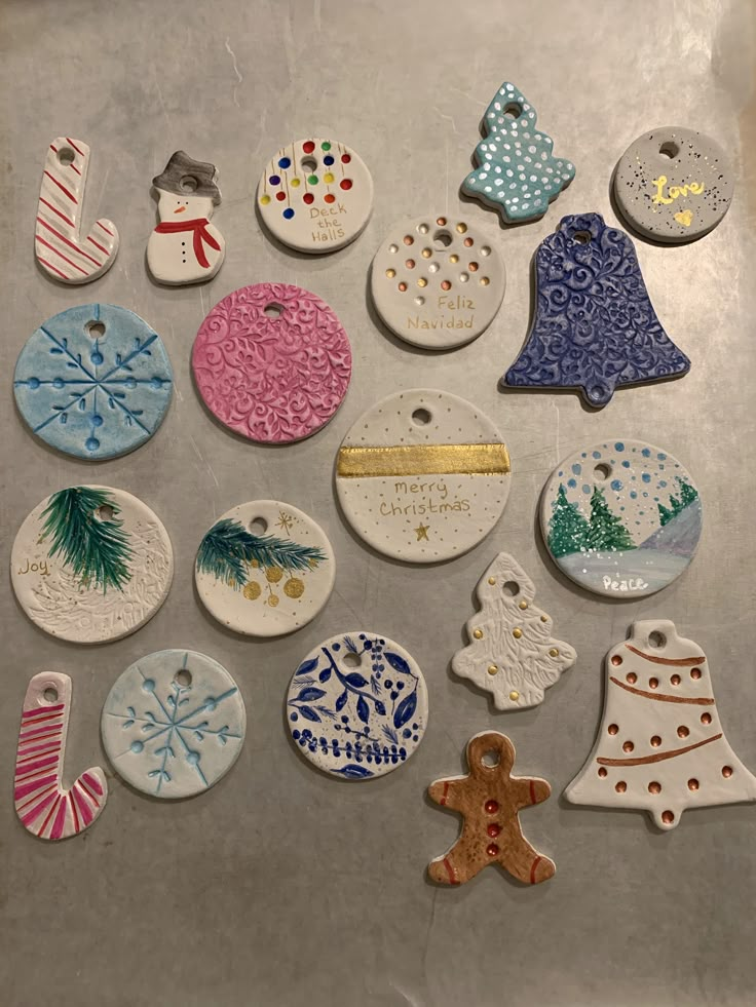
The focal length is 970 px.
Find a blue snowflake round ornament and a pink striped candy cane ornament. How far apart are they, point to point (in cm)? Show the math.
Blue snowflake round ornament: at (93, 382), depth ≈ 42.0 cm
Pink striped candy cane ornament: at (46, 766), depth ≈ 41.2 cm
Difference in the image plane ≈ 16.6 cm
Depth difference = 42.0 − 41.2 = 0.8 cm
Total distance = √(difference in the image plane² + depth difference²) = √(16.6² + 0.8²) = 16.6 cm
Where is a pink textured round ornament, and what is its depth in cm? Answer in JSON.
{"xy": [272, 361], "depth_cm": 41.7}
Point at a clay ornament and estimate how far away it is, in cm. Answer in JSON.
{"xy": [593, 316], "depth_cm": 41.9}
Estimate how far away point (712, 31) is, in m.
0.440
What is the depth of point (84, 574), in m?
0.415
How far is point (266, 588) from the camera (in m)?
0.412
